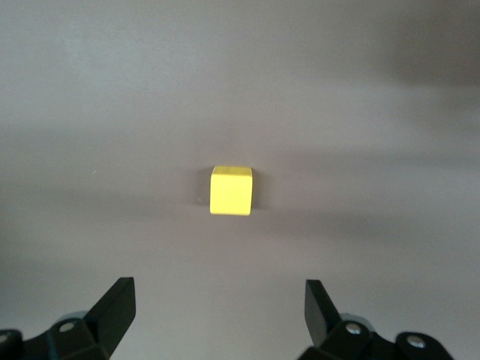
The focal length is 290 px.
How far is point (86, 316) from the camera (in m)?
0.11
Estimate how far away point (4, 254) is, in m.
0.44
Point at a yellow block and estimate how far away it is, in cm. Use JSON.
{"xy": [232, 181], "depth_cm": 34.5}
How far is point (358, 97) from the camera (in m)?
0.36
